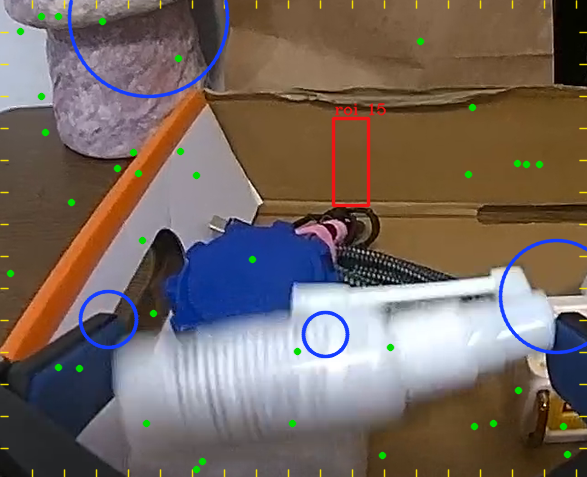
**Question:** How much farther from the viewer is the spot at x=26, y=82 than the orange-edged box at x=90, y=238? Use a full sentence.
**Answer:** Along the optical axis, the spot at x=26, y=82 is offset behind the orange-edged box at x=90, y=238 by 32.1 centimeters.

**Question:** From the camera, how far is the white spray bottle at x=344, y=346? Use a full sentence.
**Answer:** The white spray bottle at x=344, y=346 has a depth from the camera of 13.1 centimeters.

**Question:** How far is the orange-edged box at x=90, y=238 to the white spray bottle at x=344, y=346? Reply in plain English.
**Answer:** Straight-line distance, the orange-edged box at x=90, y=238 to the white spray bottle at x=344, y=346: 11.9 centimeters.

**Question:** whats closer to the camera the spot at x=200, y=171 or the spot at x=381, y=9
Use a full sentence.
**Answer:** Of the spot at x=200, y=171 and the spot at x=381, y=9, the lower depth value goes to the spot at x=200, y=171.

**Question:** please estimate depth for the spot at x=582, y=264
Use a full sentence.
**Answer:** The distance from the camera to the spot at x=582, y=264 comes out to 28.8 centimeters.

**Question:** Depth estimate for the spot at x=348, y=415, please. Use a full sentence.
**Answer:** The estimated depth of the spot at x=348, y=415 from the camera is 13.2 centimeters.

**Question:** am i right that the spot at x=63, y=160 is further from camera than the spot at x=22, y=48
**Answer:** no

